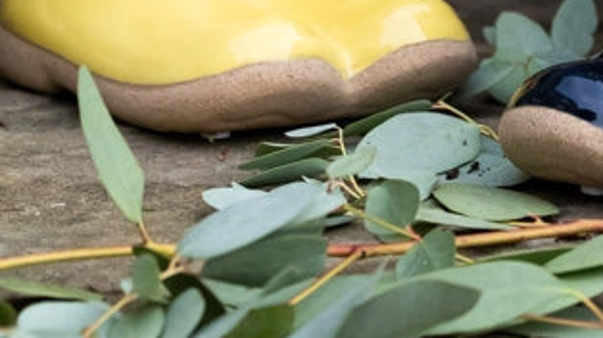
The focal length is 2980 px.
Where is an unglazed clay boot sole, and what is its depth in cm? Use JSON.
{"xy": [250, 85], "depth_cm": 95.1}
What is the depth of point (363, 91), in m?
0.96
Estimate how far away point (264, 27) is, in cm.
96.1
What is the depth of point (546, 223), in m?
0.88
